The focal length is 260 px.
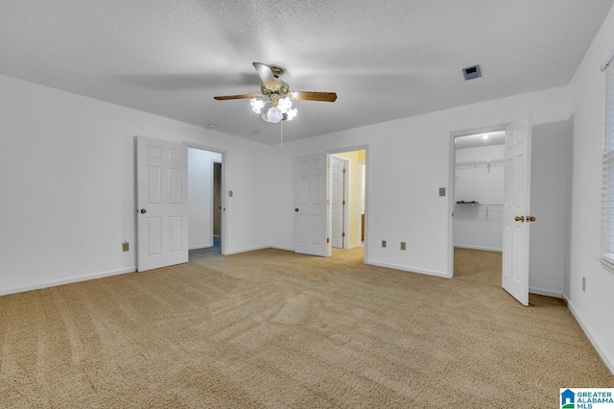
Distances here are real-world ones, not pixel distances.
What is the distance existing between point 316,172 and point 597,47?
12.5 ft

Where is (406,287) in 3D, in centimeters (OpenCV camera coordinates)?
(123, 102, 320)

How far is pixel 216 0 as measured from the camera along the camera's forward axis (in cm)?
171

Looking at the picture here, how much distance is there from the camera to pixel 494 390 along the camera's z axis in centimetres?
145

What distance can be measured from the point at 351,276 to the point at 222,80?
2.97 meters

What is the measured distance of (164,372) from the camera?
1.59 m

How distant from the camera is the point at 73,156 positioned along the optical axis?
3291 mm

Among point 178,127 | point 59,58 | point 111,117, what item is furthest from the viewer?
point 178,127

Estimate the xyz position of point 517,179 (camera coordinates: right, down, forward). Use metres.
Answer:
(2.31, -0.28, 2.84)

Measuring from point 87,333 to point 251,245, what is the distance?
11.8ft

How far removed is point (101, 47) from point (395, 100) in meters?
3.15

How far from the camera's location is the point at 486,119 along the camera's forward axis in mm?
3359

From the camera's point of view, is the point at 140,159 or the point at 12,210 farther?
the point at 140,159

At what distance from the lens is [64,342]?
1.91m

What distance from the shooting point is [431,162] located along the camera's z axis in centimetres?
379

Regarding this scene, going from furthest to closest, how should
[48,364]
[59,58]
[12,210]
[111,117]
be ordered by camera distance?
[111,117] > [12,210] > [59,58] > [48,364]

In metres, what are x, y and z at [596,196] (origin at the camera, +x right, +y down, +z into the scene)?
(2.22, -0.06, 1.99)

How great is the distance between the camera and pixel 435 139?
3.76 meters

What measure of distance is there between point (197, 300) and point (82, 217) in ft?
6.72

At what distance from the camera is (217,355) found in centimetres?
176

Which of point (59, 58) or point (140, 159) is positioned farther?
point (140, 159)

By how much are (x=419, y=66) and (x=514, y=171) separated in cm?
162

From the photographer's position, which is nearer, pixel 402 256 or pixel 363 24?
pixel 363 24
